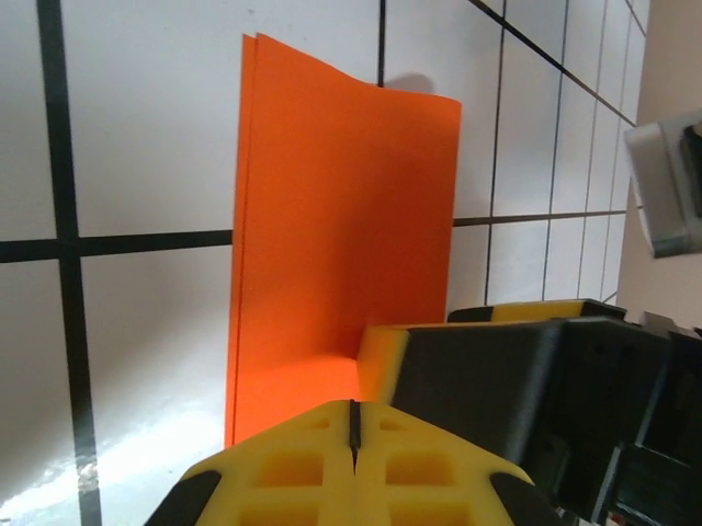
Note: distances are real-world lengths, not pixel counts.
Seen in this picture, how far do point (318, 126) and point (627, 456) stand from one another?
0.386ft

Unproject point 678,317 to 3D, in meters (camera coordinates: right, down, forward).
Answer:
(0.420, 0.066, 0.548)

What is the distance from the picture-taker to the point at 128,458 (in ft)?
0.328

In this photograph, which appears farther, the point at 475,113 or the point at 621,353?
the point at 475,113

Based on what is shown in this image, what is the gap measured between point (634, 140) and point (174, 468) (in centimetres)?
15.6

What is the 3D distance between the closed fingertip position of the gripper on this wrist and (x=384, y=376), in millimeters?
31

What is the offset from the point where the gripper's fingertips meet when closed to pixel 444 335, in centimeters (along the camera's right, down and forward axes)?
(2.3, -1.6, 1.8)

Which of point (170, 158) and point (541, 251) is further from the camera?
point (541, 251)

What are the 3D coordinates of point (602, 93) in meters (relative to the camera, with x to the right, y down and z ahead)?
(0.225, -0.152, 0.380)

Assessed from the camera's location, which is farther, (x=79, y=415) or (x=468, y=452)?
(x=79, y=415)

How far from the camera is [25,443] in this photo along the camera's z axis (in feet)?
0.277

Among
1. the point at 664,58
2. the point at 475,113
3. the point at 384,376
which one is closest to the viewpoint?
the point at 384,376

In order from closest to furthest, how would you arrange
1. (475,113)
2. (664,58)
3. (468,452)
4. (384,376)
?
1. (468,452)
2. (384,376)
3. (475,113)
4. (664,58)

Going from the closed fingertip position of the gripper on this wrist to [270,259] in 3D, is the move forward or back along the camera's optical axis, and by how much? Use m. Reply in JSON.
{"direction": "forward", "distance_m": 0.031}

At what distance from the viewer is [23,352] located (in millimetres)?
82

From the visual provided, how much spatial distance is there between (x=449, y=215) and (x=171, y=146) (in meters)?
0.130

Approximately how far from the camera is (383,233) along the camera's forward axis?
0.532 ft

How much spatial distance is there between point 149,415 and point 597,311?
16.7 centimetres

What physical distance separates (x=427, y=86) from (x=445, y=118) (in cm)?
1.8

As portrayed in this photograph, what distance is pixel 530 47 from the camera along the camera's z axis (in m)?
0.247

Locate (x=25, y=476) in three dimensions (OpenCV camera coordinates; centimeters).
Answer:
(-6.4, 4.2, 8.5)

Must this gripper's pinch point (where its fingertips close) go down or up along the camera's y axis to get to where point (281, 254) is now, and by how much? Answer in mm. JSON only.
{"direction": "up", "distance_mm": 37}

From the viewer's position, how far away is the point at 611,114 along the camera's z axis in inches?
16.28

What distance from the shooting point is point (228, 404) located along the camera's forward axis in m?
0.120

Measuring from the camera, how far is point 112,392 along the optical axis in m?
0.096

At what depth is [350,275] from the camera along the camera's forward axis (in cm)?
15.2

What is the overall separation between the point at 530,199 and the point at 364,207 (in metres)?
0.166
